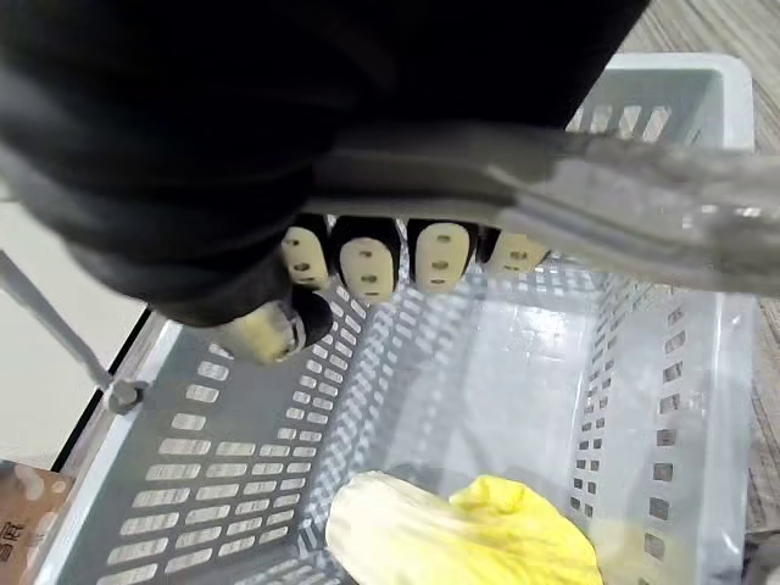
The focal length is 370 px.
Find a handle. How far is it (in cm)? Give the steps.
Position in the image: (573, 194)
Edges: (543, 244), (557, 130)
Apparent span = sqrt((557 - 543)^2 + (244 - 130)^2) = 115 px
Physical span: about 1.9 cm
Distance from the camera = focal length * physical span / apparent span = 370 * 1.9 / 115 = 6.1 cm
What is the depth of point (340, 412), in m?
0.358
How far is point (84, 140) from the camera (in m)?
0.044
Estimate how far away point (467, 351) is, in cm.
35.2
